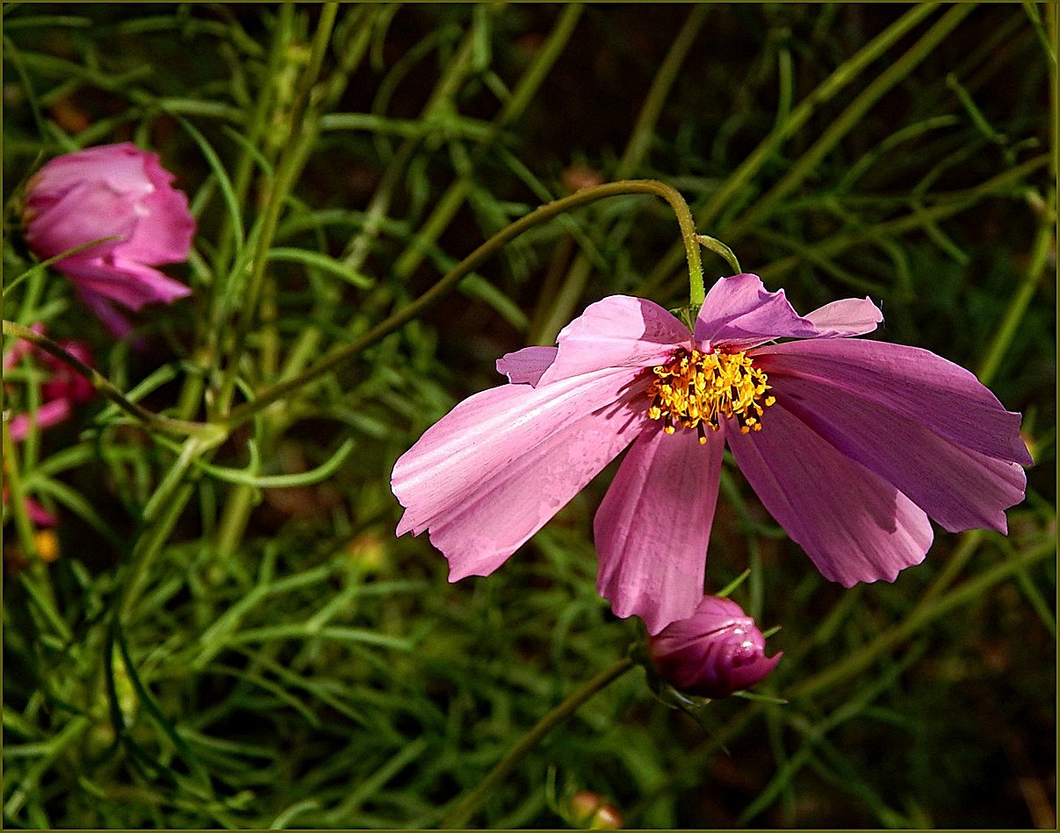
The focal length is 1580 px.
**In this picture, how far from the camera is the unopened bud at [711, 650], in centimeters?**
16.8 cm.

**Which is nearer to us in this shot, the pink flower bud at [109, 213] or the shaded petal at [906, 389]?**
The shaded petal.

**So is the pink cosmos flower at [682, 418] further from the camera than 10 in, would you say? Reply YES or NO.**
NO.

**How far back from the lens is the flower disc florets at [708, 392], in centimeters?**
17.4 cm.

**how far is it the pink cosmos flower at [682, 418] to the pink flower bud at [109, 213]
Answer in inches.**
2.9 in.

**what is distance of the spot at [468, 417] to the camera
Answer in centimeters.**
15.9 cm.

